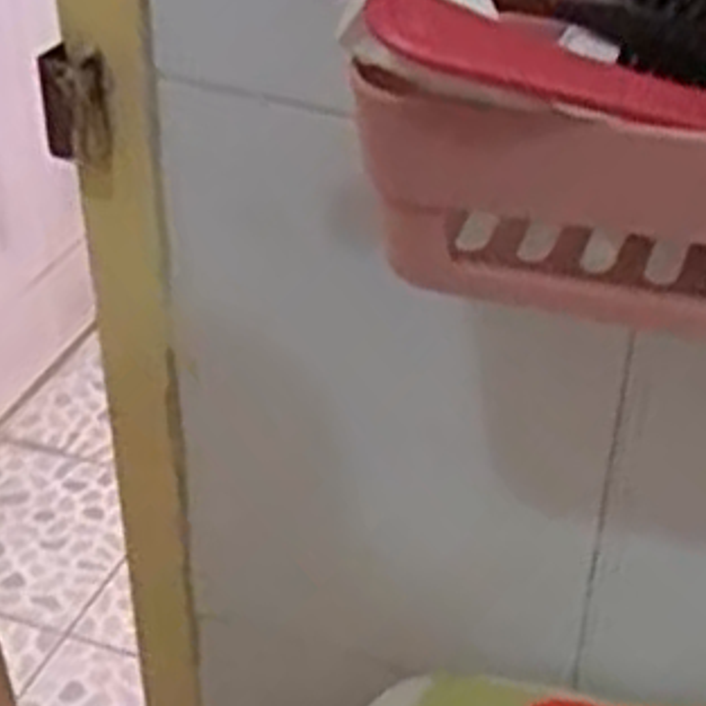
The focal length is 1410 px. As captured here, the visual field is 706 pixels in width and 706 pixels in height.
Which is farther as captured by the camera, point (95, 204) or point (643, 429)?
point (95, 204)

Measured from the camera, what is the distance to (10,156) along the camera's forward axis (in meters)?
0.59

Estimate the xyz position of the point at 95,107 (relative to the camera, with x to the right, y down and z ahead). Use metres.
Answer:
(-0.104, -0.099, 0.588)

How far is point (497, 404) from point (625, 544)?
3.45 inches

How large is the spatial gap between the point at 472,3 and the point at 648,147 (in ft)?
0.20

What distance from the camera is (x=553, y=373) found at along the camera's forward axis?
557 mm

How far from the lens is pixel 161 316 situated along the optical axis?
2.080ft

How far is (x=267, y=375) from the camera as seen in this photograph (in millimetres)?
628

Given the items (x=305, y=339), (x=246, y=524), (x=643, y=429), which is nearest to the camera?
(x=643, y=429)

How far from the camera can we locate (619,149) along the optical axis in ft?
1.23

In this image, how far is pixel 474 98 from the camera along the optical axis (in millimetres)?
366

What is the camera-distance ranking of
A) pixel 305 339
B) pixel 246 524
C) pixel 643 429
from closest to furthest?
pixel 643 429 → pixel 305 339 → pixel 246 524

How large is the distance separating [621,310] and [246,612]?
36.5 centimetres

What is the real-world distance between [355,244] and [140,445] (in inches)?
6.84

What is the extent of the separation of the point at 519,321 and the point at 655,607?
0.16 metres

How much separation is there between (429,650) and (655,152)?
1.224ft

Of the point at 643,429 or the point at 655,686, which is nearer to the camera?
the point at 643,429

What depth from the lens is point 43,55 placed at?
1.888ft

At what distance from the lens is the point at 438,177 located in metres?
0.39

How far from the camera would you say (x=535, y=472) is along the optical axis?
1.957ft

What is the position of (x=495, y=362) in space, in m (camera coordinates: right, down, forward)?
(0.057, 0.004, 0.568)

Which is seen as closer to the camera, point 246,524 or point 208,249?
point 208,249

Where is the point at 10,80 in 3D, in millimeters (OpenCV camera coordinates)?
(-136, -108, 581)
